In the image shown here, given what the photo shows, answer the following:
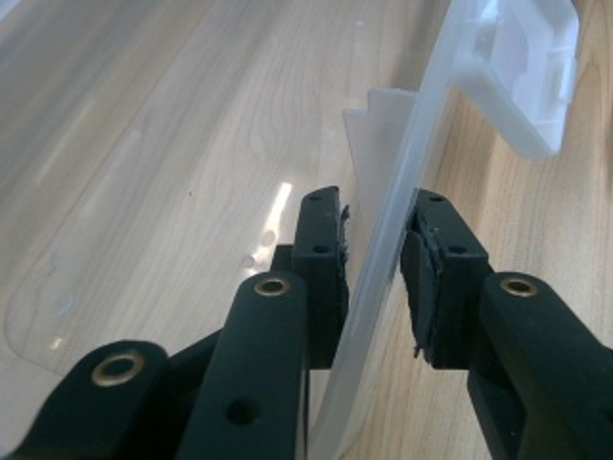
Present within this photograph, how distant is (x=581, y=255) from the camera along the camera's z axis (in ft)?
0.532

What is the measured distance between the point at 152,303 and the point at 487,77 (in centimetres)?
16.3

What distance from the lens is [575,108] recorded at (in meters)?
0.193

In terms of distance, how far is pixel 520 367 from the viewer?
58mm

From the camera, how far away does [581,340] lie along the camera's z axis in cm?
5.8

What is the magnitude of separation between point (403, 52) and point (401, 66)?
0.43 inches

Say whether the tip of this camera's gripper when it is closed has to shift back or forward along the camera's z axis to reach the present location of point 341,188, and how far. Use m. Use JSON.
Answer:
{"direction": "forward", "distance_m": 0.090}

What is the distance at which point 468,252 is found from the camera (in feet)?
0.254

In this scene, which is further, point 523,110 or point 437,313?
point 523,110

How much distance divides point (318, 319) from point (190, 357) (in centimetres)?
2.6

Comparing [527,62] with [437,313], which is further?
[527,62]

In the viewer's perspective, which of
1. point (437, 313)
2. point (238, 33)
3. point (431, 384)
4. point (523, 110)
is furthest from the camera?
point (238, 33)

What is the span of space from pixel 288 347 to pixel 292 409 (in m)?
0.011

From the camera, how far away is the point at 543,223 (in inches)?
6.76

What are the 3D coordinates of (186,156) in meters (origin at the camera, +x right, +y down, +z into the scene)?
(-0.063, -0.039, 0.228)

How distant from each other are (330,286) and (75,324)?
16.0 cm

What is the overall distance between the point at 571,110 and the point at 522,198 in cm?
5.8

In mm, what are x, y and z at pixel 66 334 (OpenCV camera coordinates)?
(-107, 47, 195)

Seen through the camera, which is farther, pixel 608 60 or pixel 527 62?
pixel 608 60

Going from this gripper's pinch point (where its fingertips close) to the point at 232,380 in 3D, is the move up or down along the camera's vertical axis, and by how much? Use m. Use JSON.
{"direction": "down", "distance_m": 0.018}

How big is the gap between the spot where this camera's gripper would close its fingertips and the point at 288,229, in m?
0.090

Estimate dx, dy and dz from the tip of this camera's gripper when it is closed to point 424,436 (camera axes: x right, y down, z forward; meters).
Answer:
(0.023, 0.073, 0.037)

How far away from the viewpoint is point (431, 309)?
8.1cm

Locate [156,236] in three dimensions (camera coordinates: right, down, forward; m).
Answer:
(-0.072, 0.003, 0.209)

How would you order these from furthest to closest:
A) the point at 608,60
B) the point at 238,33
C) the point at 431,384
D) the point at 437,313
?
the point at 238,33 → the point at 608,60 → the point at 431,384 → the point at 437,313

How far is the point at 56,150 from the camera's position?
9.81 inches

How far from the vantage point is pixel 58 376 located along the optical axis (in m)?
0.187
